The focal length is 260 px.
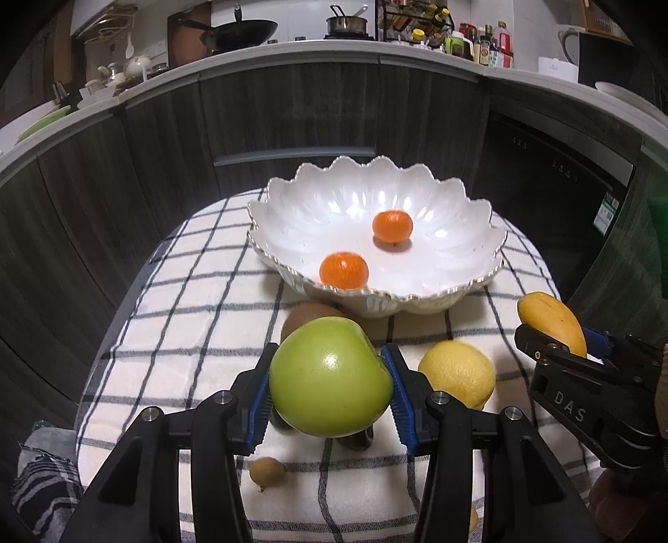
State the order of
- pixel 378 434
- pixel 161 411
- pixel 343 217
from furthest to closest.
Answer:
pixel 343 217, pixel 378 434, pixel 161 411

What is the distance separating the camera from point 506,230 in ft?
0.724

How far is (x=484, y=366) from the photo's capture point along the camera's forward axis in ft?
0.478

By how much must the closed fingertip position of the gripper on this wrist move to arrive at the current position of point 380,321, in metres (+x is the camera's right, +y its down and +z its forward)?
(0.047, 0.001, 0.108)

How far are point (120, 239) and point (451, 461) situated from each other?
1.117 metres

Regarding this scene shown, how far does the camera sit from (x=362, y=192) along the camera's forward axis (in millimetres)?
366

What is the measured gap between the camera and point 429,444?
5.8cm

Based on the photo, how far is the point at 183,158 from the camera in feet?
2.520

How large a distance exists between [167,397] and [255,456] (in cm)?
9.5

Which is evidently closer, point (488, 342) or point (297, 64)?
point (488, 342)

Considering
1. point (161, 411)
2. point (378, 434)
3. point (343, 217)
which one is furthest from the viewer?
point (343, 217)

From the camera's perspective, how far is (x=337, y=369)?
0.259ft

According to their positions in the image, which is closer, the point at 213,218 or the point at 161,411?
the point at 161,411

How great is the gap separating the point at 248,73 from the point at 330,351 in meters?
0.889

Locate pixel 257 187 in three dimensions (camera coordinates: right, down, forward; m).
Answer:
(-0.276, -0.360, 0.889)

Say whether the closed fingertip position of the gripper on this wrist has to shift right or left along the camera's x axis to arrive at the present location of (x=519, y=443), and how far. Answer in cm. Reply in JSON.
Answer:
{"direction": "right", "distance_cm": 5.3}

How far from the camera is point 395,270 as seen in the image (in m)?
0.276

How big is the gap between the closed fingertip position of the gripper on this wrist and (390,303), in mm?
66

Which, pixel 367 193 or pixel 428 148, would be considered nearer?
pixel 367 193

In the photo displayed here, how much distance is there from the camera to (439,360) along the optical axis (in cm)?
16.0

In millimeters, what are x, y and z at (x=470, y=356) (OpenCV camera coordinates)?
(96, 50, 152)

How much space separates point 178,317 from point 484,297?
33.8 centimetres

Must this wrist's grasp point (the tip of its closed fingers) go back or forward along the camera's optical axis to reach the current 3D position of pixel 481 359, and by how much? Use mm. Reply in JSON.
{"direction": "forward", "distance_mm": 19}

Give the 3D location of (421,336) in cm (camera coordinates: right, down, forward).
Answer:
(8.5, 4.9, 22.5)

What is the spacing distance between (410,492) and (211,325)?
0.743 feet

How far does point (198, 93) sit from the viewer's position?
602 millimetres

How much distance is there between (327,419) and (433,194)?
34.5 centimetres
